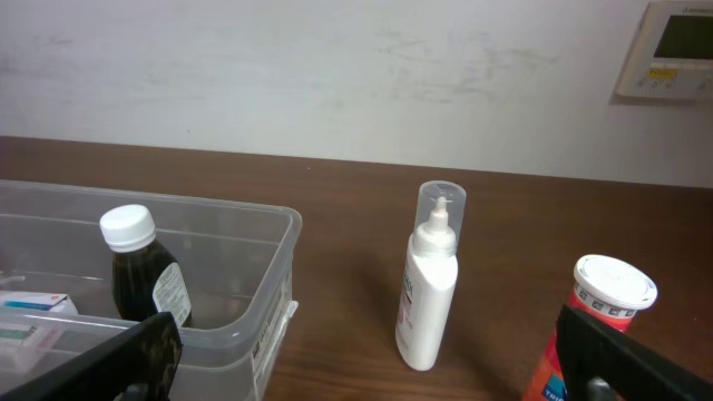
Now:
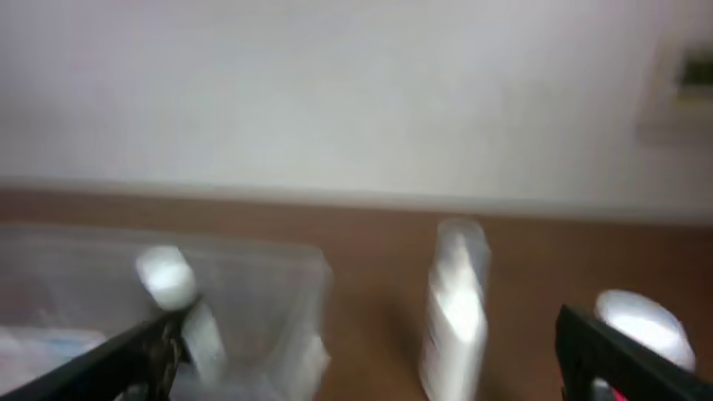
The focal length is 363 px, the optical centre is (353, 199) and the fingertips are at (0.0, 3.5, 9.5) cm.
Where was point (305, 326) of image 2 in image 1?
[278, 285]
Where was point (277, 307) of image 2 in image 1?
[250, 266]
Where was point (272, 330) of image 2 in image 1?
[244, 288]
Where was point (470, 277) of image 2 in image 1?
[448, 234]
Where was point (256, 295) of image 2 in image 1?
[228, 252]
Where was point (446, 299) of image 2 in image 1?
[421, 254]
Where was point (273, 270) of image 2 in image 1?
[244, 225]
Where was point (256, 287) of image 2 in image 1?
[228, 244]
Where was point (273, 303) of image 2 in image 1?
[245, 261]
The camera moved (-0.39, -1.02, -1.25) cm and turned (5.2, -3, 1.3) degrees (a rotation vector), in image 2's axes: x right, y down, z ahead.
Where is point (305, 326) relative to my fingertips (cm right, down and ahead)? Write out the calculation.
Match in image 1: (278, 285)
Lens distortion: small
With the camera's turn undone = (278, 285) rotated by (-5.2, 3, -1.3) degrees = (298, 321)
Disparity in x = 298 - 305 = -7 px, too small to triangulate
Estimated depth ~ 24.4 cm
Right of the camera = (x - centre x) * depth / focal length = (305 - 353) * 24.4 / 363 = -3.2 cm
Down from the camera = (y - centre y) * depth / focal length = (326 - 199) * 24.4 / 363 = 8.5 cm
From the fingertips = (right, down, depth) - fingertips = (-3.2, 8.5, 24.4) - (0.0, 3.5, 9.5) = (-3.2, 5.0, 14.9) cm
Between the fingers? no
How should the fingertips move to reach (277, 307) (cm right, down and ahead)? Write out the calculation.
Match in image 1: (250, 266)
Lens distortion: small
With the camera's turn undone = (250, 266) rotated by (-5.2, 3, -1.3) degrees = (270, 302)
Disparity in x = 270 - 277 = -7 px, too small to triangulate
Estimated depth ~ 32.3 cm
Right of the camera = (x - centre x) * depth / focal length = (277 - 353) * 32.3 / 363 = -6.8 cm
Down from the camera = (y - centre y) * depth / focal length = (307 - 199) * 32.3 / 363 = 9.6 cm
From the fingertips = (right, down, depth) - fingertips = (-6.8, 9.6, 32.3) - (0.0, 3.5, 9.5) = (-6.8, 6.1, 22.8) cm
Between the fingers? no
